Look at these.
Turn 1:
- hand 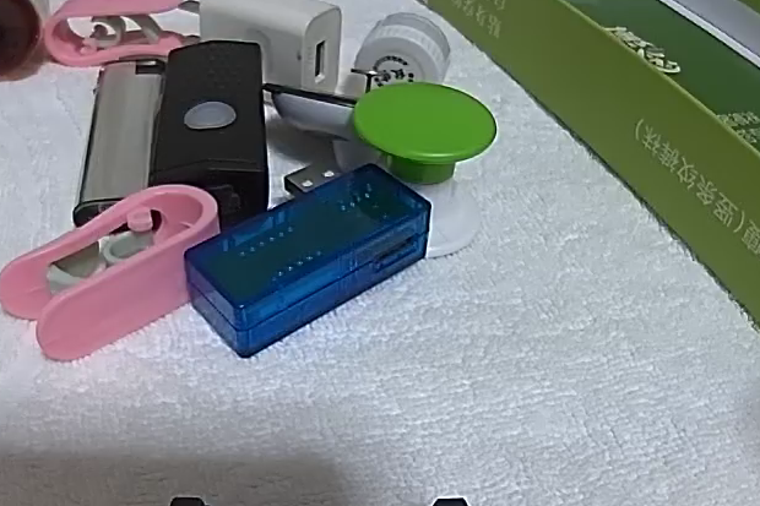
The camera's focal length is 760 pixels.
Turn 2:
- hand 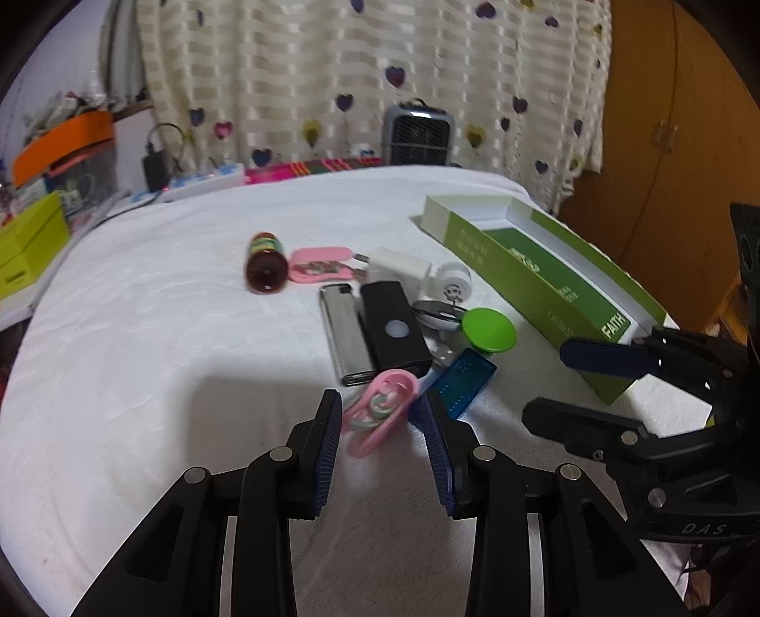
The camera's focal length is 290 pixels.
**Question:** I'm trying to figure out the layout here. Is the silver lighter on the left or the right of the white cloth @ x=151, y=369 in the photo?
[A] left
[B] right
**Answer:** B

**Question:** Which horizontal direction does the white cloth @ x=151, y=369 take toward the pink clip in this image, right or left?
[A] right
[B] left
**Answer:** A

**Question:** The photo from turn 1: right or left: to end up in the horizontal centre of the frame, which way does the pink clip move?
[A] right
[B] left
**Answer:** A

